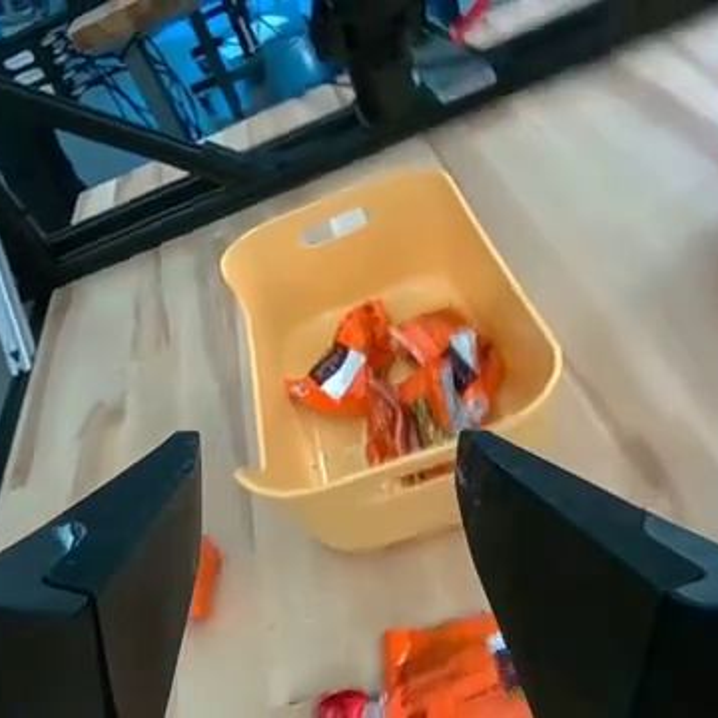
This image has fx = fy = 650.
Report the horizontal and vertical correction that brings the gripper in line with the orange bar @ (x=451, y=669). I need it in centimeters. Return JSON. Count left and up as positive.
=> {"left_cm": -5.3, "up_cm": -14.4}
What is the depth gap between the gripper fingertips and the orange bar @ (x=451, y=669), along the approach direction only in centimeters? Return JSON.
=> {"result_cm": 9.4}
